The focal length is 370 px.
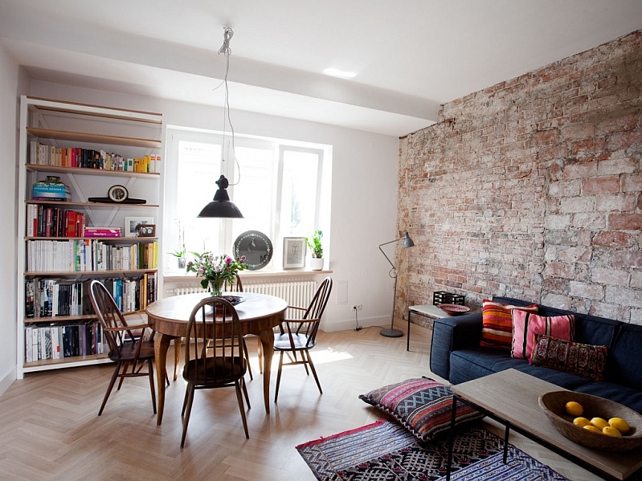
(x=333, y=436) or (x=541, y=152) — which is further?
(x=541, y=152)

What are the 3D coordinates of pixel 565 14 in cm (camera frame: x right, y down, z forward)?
(175, -161, 257)

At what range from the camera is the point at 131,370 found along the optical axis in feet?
11.9

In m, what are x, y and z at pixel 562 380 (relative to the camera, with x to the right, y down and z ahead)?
(1.69, 0.98, 2.52)

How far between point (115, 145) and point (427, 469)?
13.3ft

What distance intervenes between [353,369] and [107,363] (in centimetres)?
243

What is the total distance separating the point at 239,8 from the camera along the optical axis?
106 inches

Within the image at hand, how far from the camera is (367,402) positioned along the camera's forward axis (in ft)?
9.59

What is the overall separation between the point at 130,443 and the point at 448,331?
257 cm

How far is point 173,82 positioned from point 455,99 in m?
3.12

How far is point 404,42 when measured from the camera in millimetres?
3073

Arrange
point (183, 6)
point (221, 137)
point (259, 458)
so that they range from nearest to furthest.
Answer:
point (259, 458), point (183, 6), point (221, 137)

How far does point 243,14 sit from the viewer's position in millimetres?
2772

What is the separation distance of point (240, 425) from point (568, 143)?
11.6 feet

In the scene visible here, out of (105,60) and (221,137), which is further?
(221,137)

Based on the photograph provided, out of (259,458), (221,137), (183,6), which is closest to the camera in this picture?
(259,458)

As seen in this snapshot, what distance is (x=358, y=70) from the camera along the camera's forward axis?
144 inches

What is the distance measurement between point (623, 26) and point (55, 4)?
13.7ft

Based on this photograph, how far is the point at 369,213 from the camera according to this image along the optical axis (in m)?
5.26

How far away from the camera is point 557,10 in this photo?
8.25 ft

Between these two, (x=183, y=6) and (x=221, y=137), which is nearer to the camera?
(x=183, y=6)

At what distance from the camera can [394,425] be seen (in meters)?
2.65

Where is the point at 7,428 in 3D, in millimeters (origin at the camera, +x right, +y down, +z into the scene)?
(-2099, 1262, 2565)
